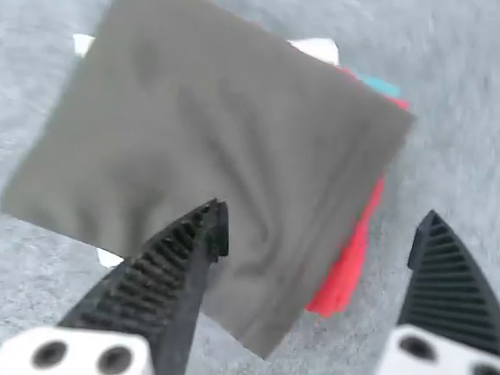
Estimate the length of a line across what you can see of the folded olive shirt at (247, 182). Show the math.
Actual size ~ 16.9 cm
Edge pixels: (68, 82), (347, 239)
Size in the image = sqrt((347 - 68)**2 + (239 - 82)**2) = 320 px
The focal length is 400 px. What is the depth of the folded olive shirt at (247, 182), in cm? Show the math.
Depth = focal length * actual size / size in the image = 400 * 16.9 / 320 = 21.1 cm
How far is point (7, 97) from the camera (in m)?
0.26
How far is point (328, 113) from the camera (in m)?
0.21
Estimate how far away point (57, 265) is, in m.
0.27
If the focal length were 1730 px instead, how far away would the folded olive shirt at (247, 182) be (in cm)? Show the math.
Depth = focal length * actual size / size in the image = 1730 * 16.9 / 320 = 91.4 cm
